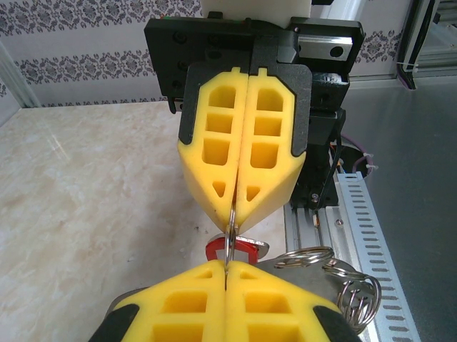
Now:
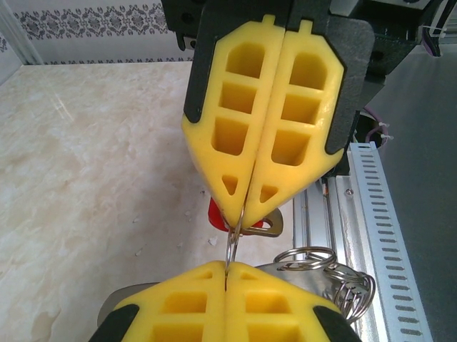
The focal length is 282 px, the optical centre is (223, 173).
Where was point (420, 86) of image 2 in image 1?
[400, 117]
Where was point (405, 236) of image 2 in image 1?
[396, 265]
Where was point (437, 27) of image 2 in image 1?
[409, 63]
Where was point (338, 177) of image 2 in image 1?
[327, 207]
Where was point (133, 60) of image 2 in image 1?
[127, 101]
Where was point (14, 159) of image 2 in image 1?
[10, 201]
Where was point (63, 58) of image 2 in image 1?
[60, 101]
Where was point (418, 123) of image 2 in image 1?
[401, 152]
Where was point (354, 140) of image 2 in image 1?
[341, 171]
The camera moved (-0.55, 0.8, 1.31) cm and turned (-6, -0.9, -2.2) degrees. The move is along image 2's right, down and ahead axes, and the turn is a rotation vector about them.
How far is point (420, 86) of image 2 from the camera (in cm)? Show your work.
In image 1: (400, 117)
Lens distortion: small
Without the rotation = (400, 117) rotated by (6, 0.9, 2.2) degrees = (414, 92)
Disparity in x = 414 - 420 = -6 px, too small to triangulate
Estimated depth: about 51.9 cm
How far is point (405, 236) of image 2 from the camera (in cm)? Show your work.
In image 1: (396, 265)
Lens distortion: small
Without the rotation = (396, 265) rotated by (6, 0.9, 2.2) degrees = (394, 240)
Disparity in x = 394 - 405 = -11 px
Pixels from centre = 394 - 223 = 171 px
Depth = (focal length * move right - pixels from centre * move ahead) / disparity = (282 * (-0.55) - 171 * 1.31) / (-11) = (-155.1 - 224.01) / (-11) = -379.11 / (-11) = 34.5 cm
